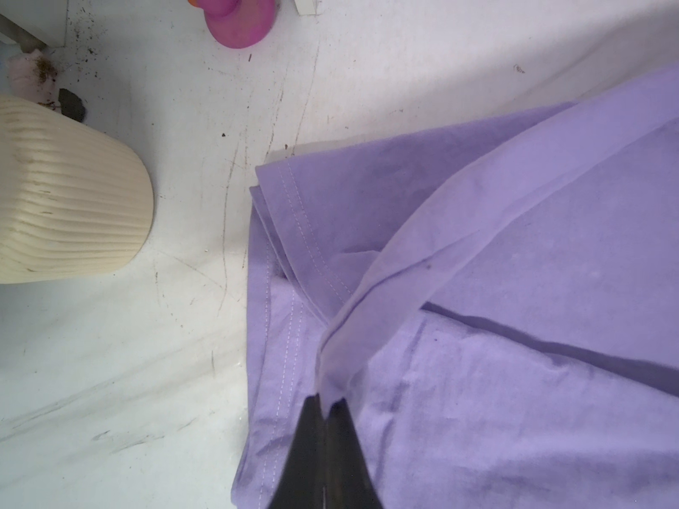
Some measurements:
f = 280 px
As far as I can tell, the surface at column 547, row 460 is 0.153 metres from the camera.
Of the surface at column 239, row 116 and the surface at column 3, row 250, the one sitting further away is the surface at column 239, row 116.
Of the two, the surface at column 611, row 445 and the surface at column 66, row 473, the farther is the surface at column 66, row 473.
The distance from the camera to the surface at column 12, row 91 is 0.220 metres.
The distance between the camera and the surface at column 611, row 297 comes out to 0.151 metres.
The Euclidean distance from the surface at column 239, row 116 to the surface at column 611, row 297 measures 0.241 metres.
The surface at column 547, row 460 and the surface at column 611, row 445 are 0.030 metres apart.
